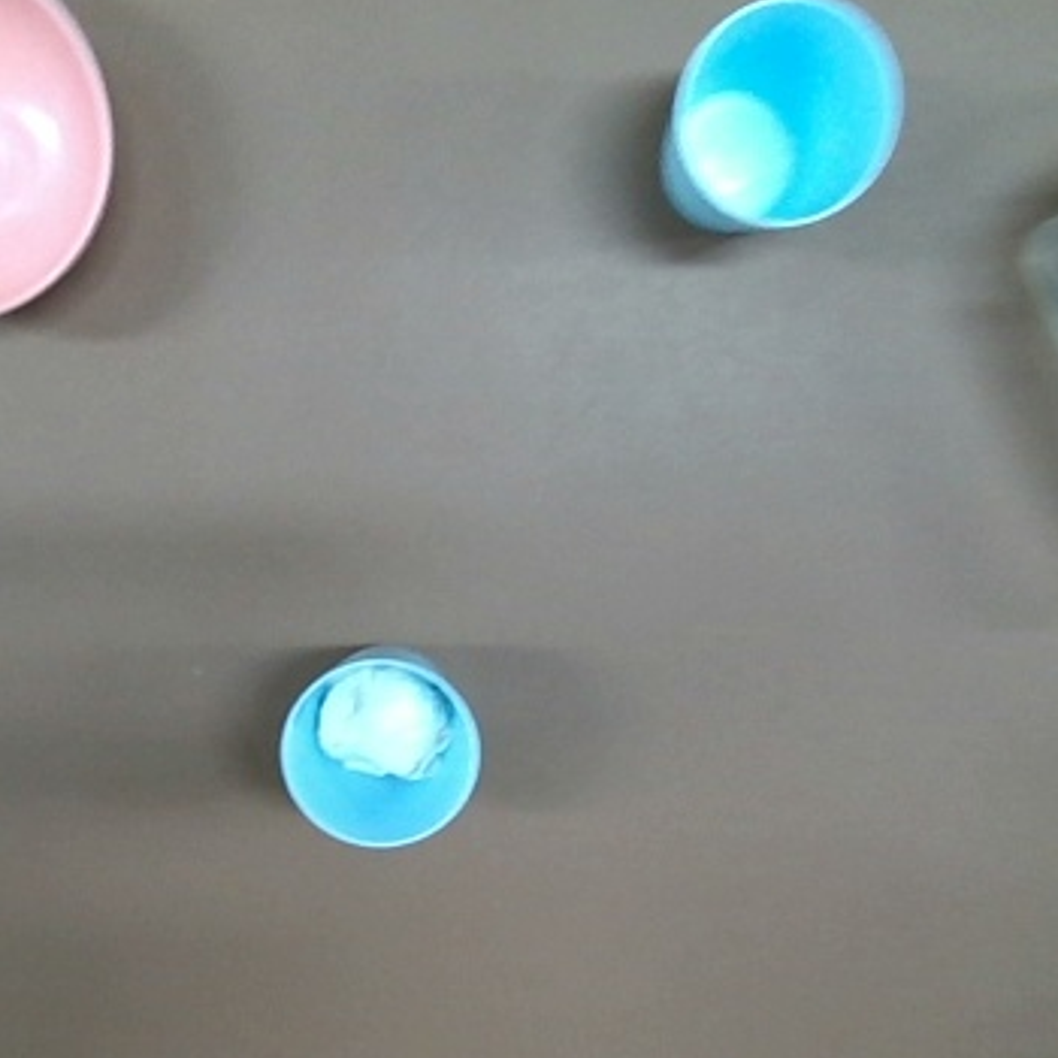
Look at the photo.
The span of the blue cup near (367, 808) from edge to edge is 8 cm.
